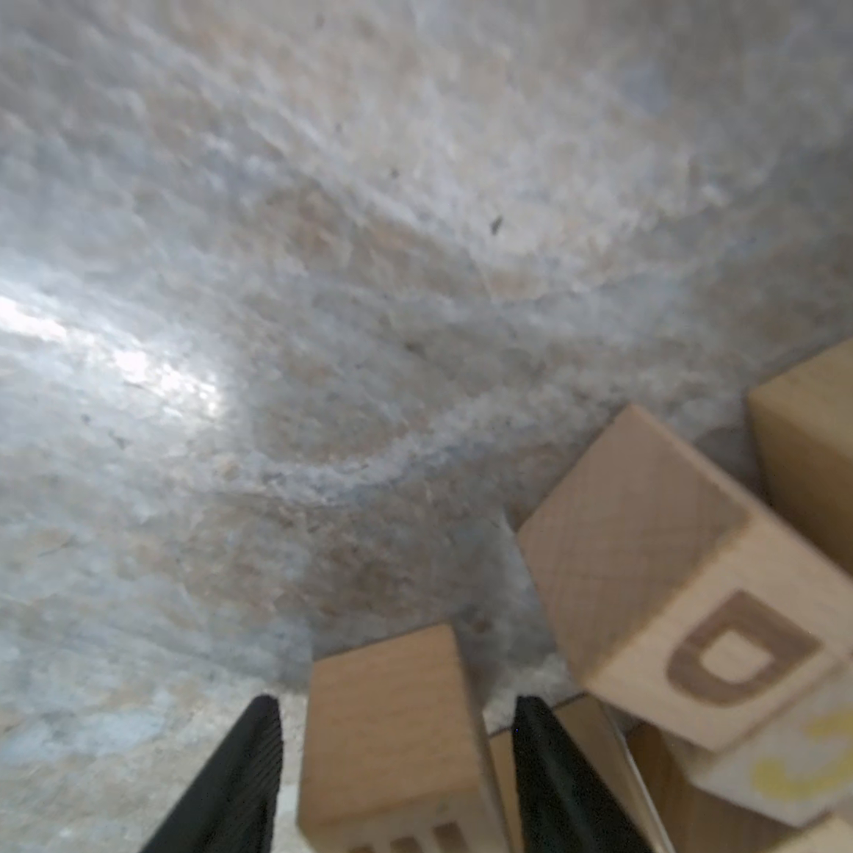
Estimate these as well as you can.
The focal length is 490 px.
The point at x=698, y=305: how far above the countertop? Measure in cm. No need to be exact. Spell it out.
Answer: zero centimetres
